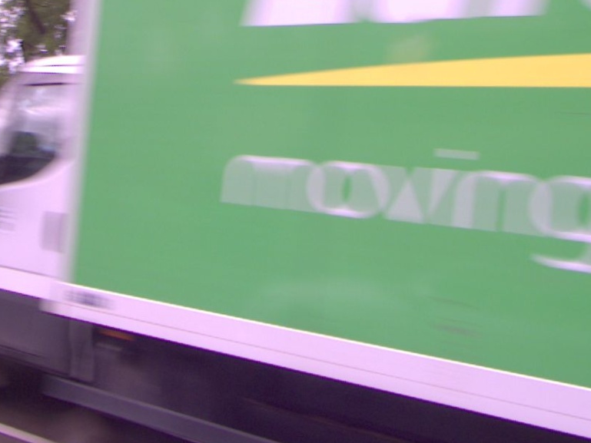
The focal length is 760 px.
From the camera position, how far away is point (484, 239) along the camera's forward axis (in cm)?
291

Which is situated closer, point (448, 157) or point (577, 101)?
point (577, 101)

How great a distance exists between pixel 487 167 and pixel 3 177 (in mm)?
3045

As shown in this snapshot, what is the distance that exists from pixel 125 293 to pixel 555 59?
2.14 metres

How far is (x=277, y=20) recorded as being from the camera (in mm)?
3316

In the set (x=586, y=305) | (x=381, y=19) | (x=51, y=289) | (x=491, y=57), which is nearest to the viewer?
(x=586, y=305)

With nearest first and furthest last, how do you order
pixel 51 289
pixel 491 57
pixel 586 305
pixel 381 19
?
pixel 586 305 < pixel 491 57 < pixel 381 19 < pixel 51 289

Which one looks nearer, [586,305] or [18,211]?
[586,305]

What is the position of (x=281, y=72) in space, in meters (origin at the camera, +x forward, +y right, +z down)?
(3.31, -0.07, -0.63)

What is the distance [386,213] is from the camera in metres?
3.06

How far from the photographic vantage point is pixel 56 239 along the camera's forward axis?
3.87 meters

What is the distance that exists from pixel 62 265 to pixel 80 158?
543 millimetres

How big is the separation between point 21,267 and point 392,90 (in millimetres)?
2525

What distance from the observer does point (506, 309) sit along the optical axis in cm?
283

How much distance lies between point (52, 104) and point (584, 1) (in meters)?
2.45

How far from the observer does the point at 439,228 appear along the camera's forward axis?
2.96m

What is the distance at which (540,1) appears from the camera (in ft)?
9.35

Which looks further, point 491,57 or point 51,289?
point 51,289

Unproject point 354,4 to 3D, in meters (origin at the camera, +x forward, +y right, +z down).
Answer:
(3.16, 0.24, -0.87)

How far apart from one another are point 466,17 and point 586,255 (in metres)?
0.96

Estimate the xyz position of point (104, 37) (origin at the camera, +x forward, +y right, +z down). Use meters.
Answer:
(3.79, -0.98, -0.91)

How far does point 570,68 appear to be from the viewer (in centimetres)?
282

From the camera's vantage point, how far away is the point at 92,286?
147 inches
